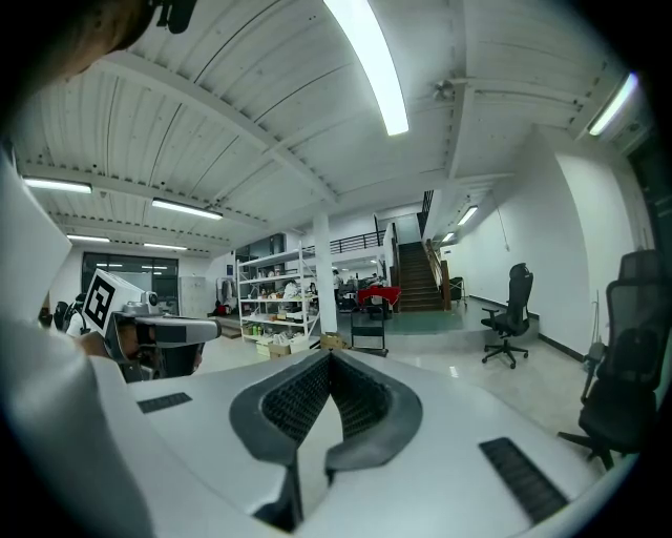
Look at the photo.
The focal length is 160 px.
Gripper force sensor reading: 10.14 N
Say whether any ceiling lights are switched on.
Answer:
Yes, they are on.
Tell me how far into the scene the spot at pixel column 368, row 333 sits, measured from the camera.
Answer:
2.23 meters.
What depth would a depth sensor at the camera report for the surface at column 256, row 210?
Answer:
3.04 meters.
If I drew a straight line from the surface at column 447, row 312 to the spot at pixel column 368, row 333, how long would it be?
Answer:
2.45 meters.
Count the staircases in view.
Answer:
There is one staircase.
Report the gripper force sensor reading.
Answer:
10.14 N
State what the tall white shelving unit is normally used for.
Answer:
Storing items
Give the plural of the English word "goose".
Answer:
Geese
